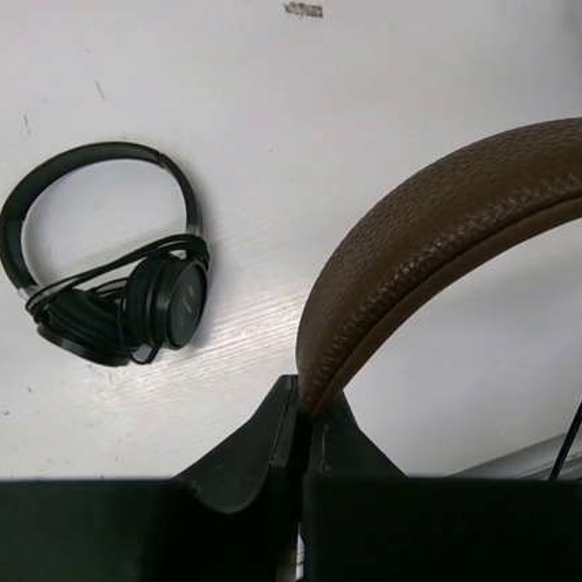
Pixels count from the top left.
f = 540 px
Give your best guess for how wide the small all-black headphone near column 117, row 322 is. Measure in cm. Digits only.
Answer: 13.8
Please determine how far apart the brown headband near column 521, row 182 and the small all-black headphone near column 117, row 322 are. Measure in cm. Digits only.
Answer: 31.5
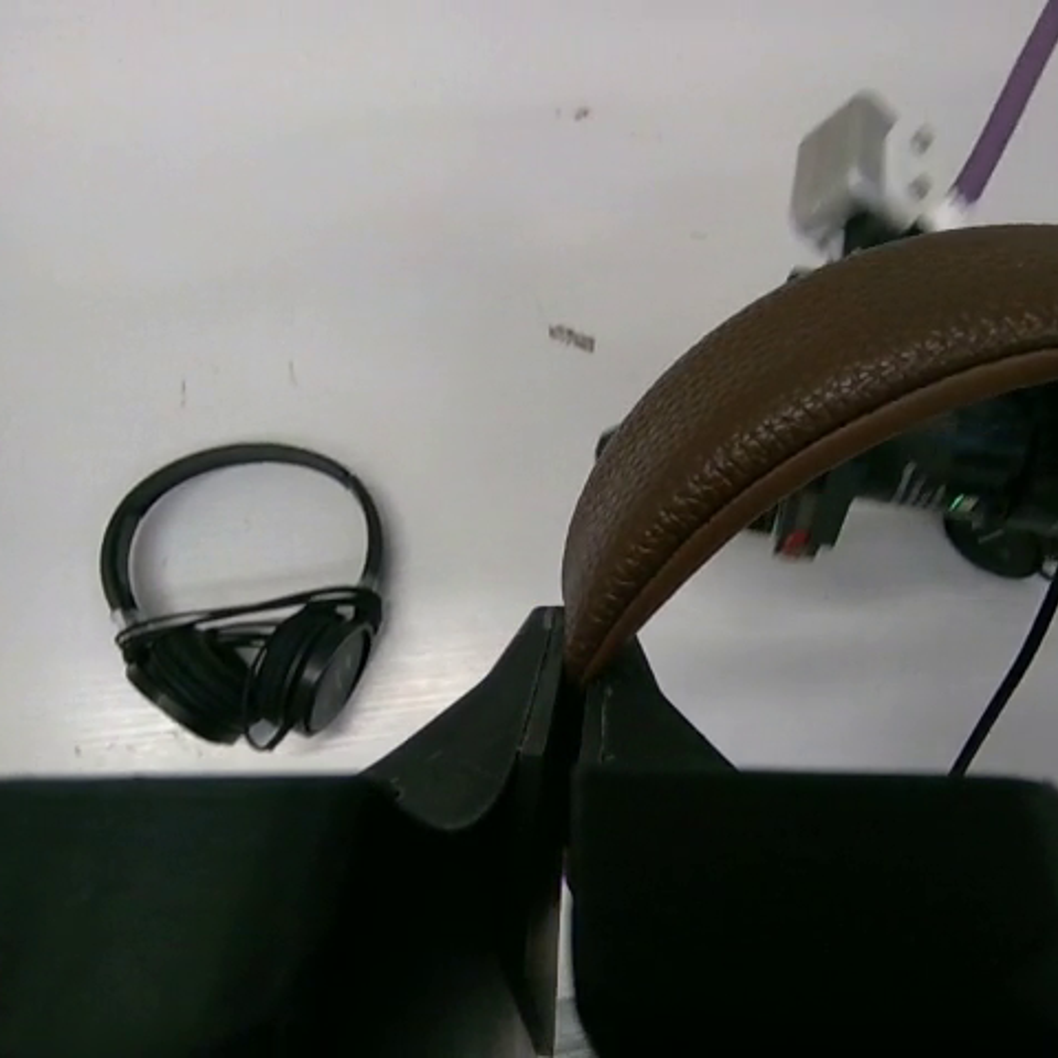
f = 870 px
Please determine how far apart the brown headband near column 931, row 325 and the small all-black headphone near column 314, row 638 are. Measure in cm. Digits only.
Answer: 39.7
